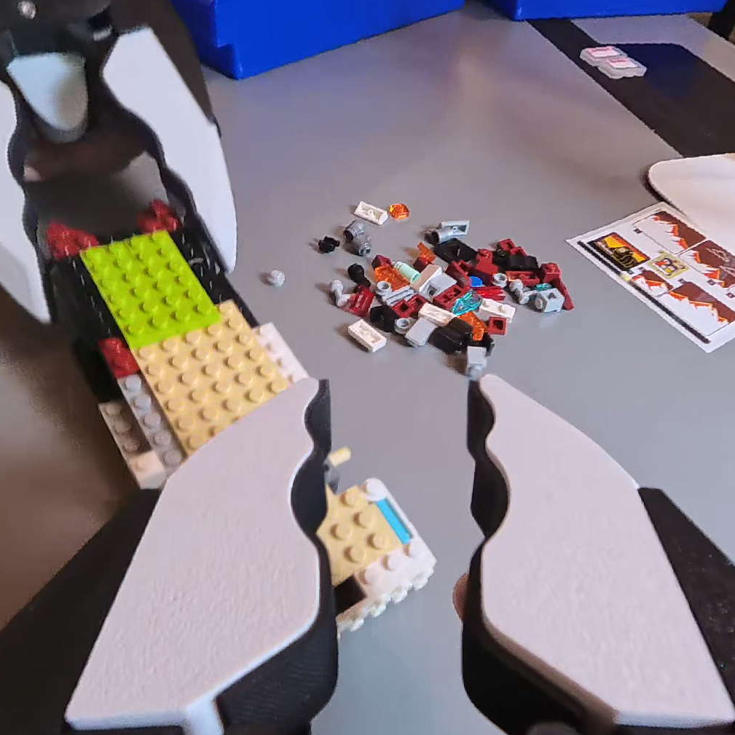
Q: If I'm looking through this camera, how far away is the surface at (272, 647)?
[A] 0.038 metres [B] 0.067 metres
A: [B]
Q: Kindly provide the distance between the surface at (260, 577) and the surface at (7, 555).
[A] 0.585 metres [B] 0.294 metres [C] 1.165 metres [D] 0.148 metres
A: [D]
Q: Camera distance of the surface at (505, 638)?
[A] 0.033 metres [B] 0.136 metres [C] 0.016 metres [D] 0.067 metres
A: [D]
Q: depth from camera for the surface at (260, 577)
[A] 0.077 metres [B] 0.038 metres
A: [A]
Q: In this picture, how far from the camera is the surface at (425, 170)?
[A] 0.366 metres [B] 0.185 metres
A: [A]
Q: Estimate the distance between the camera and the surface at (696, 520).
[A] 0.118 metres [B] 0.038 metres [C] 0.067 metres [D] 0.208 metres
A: [D]
